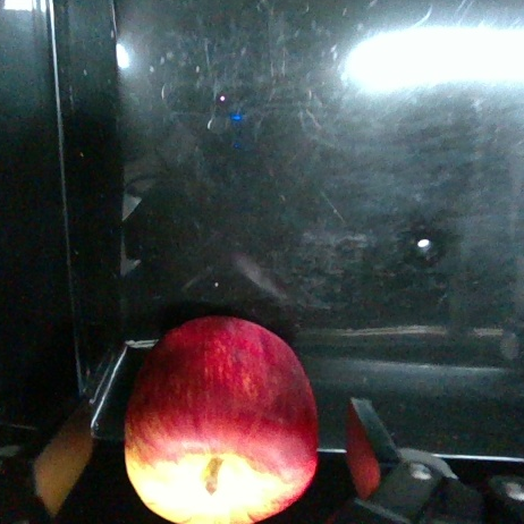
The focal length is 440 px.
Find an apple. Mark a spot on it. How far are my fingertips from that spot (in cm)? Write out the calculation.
Where the fingertips would meet: pixel (218, 422), depth ≈ 16.4 cm
Apple: pixel (221, 424), depth ≈ 13.7 cm
Forward = object depth - fingertip depth = 13.7 - 16.4 = -2.7 cm
Right of the fingertips ≈ 0.3 cm
Down from the fingertips ≈ -1.0 cm
Distance = √(forward² + right² + down²) = √((-2.7)² + 0.3² + (-1.0)²) = 2.9 cm
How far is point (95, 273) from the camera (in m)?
0.19
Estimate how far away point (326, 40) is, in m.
0.16
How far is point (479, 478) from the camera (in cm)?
21.9
